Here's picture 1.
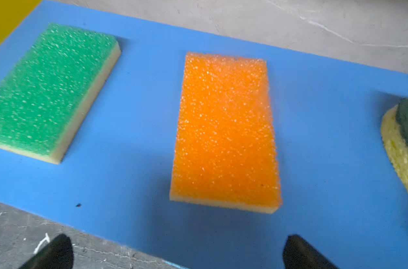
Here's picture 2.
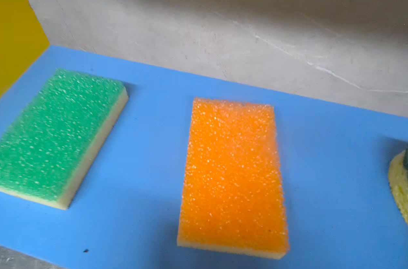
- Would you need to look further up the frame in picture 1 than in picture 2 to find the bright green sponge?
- yes
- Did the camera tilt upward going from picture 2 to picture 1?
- no
